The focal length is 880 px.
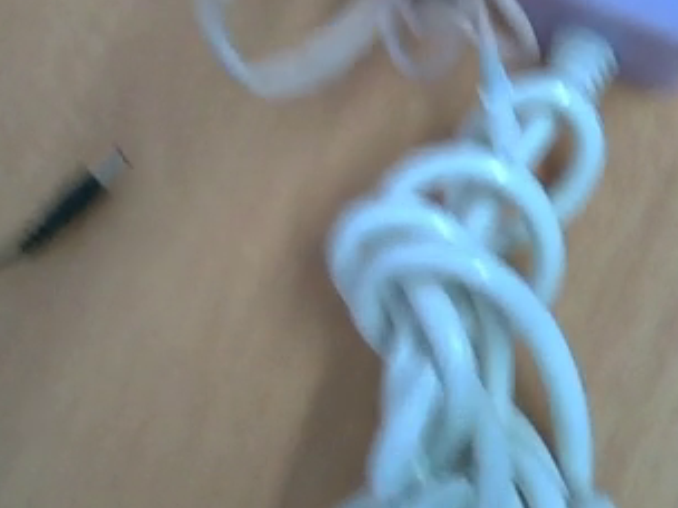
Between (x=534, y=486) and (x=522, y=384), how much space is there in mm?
36

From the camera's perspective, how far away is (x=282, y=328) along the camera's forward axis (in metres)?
0.210

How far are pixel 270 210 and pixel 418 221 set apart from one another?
0.055 meters

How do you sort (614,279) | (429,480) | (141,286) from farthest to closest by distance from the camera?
(141,286) > (614,279) > (429,480)

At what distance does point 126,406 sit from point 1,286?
1.84 inches

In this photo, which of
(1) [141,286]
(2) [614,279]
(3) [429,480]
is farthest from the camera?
(1) [141,286]

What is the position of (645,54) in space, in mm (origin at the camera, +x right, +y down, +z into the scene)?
(67, -43, 186)

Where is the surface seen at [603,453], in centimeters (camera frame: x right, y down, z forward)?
(5.8, 4.4, 19.1)

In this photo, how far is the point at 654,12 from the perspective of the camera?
0.573 feet

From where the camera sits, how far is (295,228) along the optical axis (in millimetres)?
214

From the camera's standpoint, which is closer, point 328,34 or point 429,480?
point 429,480

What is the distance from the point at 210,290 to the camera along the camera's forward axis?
215 mm

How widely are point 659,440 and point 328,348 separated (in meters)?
0.077

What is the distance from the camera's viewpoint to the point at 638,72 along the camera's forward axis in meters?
0.196

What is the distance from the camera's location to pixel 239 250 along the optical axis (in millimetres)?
215

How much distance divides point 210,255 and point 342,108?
4.9 cm

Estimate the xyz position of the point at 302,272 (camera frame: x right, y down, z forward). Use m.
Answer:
(-0.009, 0.004, 0.211)

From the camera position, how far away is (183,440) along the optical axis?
20.9 centimetres

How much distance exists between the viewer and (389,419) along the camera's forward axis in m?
0.166

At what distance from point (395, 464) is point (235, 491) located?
5.7cm

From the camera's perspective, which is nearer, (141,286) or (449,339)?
(449,339)

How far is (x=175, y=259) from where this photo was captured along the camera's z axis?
218mm

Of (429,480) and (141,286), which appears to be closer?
(429,480)
